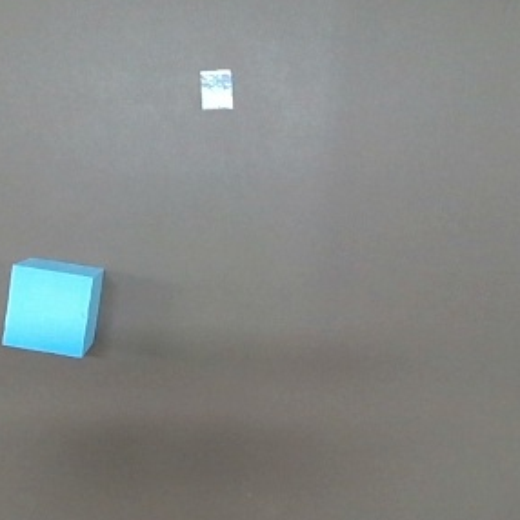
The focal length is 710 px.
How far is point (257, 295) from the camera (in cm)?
57.0
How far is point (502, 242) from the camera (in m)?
0.562
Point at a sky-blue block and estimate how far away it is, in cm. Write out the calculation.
Pixel: (53, 297)
Opposite edges: (7, 300), (97, 313)
Size in the image = sqrt((97 - 7)^2 + (313 - 300)^2) = 91 px
Physical size: about 6.6 cm
Distance = focal length * physical size / size in the image = 710 * 6.6 / 91 = 51.5 cm
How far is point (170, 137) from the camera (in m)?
0.551
